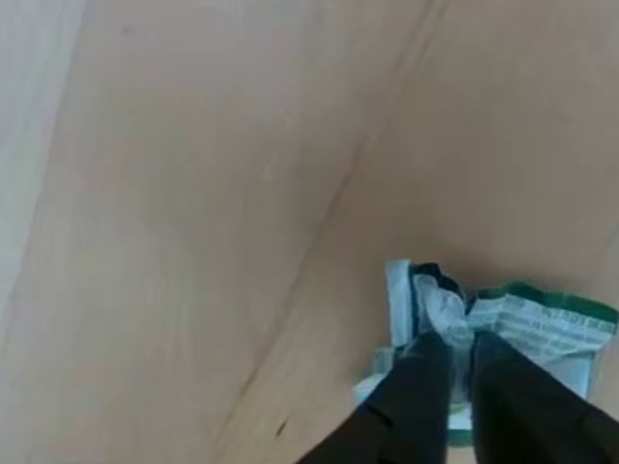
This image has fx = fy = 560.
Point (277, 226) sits 4 inches from the camera.
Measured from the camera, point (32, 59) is 4 inches away.
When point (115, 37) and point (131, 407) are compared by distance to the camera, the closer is point (115, 37).
